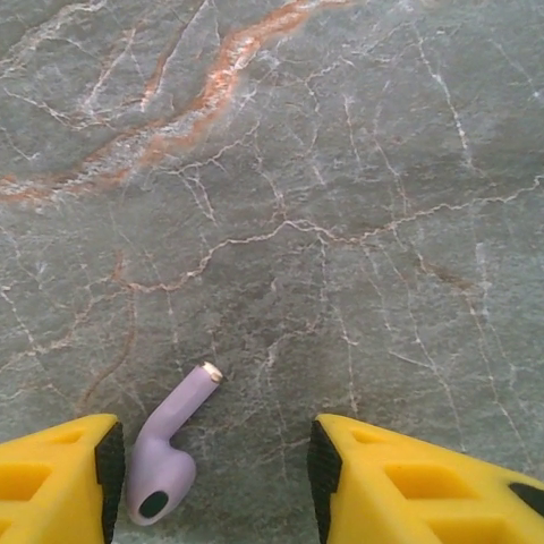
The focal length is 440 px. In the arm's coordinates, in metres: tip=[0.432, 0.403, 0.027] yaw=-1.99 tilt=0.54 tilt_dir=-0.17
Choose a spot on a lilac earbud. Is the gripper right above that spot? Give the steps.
Lilac earbud: pixel (161, 475)
Spot straight below the gripper: (218, 430)
Gap right in the image ≈ -0.011 m
Gap up in the image ≈ -0.007 m
Image right, in the arm's axes = (cos(yaw), sin(yaw)) = (cos(-1.99), sin(-1.99)) = (-0.407, -0.913)
Image up, in the arm's axes = (-sin(yaw), cos(yaw)) = (0.913, -0.407)
Move = gap right × image right + gap up × image up = -0.011 × (-0.407, -0.913) + (-0.007) × (0.913, -0.407) = (-0.002, 0.013) m
Goal = tip + move = (0.432, 0.403) + (-0.002, 0.013) = (0.430, 0.416) m
Distance to move = √((-0.002)² + 0.013²) = 0.013 m
Lined up (within 0.02 m)? 0.013 < 0.02, so yes
